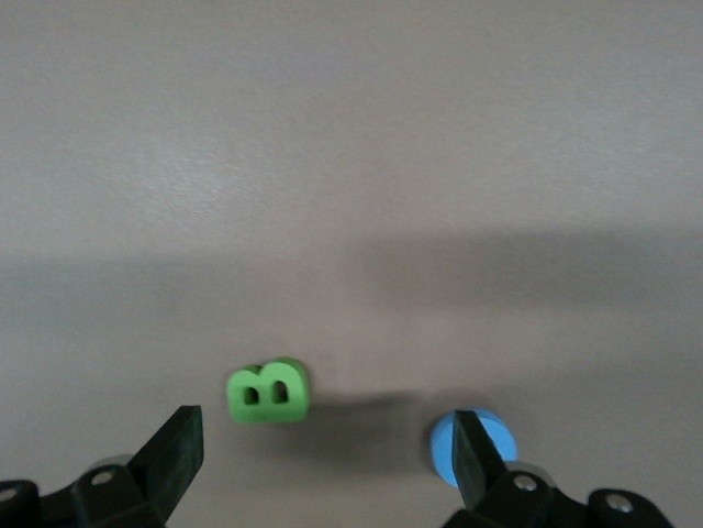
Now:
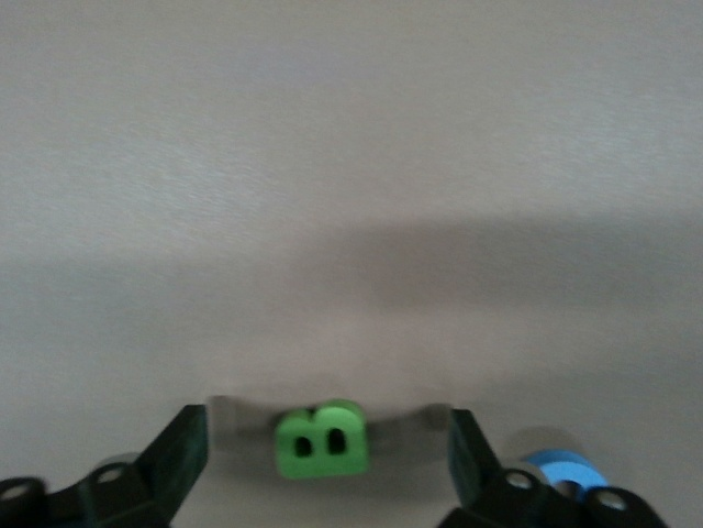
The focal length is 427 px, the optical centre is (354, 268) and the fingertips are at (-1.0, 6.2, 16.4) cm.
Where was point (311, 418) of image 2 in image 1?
[258, 371]
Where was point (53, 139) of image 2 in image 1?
[48, 128]
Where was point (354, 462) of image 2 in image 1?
[294, 410]
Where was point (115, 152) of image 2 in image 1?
[112, 148]
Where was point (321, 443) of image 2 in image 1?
[266, 393]
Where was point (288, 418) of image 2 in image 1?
[239, 371]
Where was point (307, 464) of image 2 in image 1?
[253, 411]
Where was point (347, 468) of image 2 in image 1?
[288, 415]
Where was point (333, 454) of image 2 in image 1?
[276, 403]
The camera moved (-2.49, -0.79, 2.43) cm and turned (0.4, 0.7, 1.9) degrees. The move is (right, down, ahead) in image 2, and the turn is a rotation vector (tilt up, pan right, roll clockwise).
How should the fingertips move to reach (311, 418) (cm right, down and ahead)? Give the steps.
In image 1: (258, 371)
Lens distortion: small
Without the rotation = (258, 371) rotated by (-0.4, -0.7, -1.9) degrees = (256, 378)
Disparity in x = 256 - 311 = -55 px
Pixels from centre = 256 - 354 = -98 px
Depth = (focal length × move right - pixels from centre × move ahead) / disparity = (427 × (-2.49) - (-98) × 2.43) / (-55) = (-1063.23 - (-238.14)) / (-55) = -825.09 / (-55) = 15.0 cm
Right of the camera = (x - centre x) × depth / focal length = (311 - 354) × 15.0 / 427 = -1.5 cm
Down from the camera = (y - centre y) × depth / focal length = (418 - 268) × 15.0 / 427 = 5.3 cm
Offset = (right, down, depth) - fingertips = (-1.5, 5.3, 15.0) - (-1.0, 6.2, 16.4) = (-0.5, -0.9, -1.4) cm
Would closing now pinch that exact spot? maybe
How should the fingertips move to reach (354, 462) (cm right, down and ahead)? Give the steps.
In image 1: (294, 410)
Lens distortion: small
Without the rotation = (294, 410) rotated by (-0.4, -0.7, -1.9) degrees = (293, 416)
Disparity in x = 293 - 354 = -61 px
Pixels from centre = 293 - 354 = -61 px
Depth = (focal length × move right - pixels from centre × move ahead) / disparity = (427 × (-2.49) - (-61) × 2.43) / (-61) = (-1063.23 - (-148.23)) / (-61) = -915 / (-61) = 15.0 cm
Right of the camera = (x - centre x) × depth / focal length = (354 - 354) × 15.0 / 427 = 0.0 cm
Down from the camera = (y - centre y) × depth / focal length = (462 - 268) × 15.0 / 427 = 6.8 cm
Offset = (right, down, depth) - fingertips = (0.0, 6.8, 15.0) - (-1.0, 6.2, 16.4) = (1.0, 0.6, -1.4) cm
Would closing now pinch that exact spot? yes
